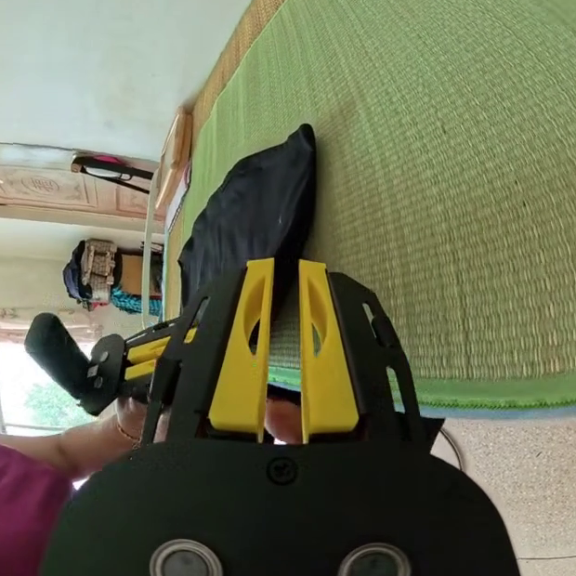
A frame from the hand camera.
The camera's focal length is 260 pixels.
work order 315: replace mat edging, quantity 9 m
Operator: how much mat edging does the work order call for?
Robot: it calls for 9 m of mat edging.
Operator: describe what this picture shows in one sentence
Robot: a black and yellow gripper is held over a dark piece of fabric on a green woven mat, with another similar gripper and a person's arm off to the left.
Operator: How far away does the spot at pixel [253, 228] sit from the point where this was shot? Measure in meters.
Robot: ~0.440 m
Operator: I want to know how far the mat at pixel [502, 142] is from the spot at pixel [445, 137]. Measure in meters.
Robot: ~0.053 m
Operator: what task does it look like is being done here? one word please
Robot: folding
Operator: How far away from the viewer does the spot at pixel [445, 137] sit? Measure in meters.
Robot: ~0.176 m
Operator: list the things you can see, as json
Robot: ["black and yellow gripper", "second black and yellow gripper", "black fabric", "green woven mat", "person's arm", "purple sleeve", "hanging clothes or bags", "window", "speckled floor", "wall"]
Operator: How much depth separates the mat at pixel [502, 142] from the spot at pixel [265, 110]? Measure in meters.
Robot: ~0.319 m
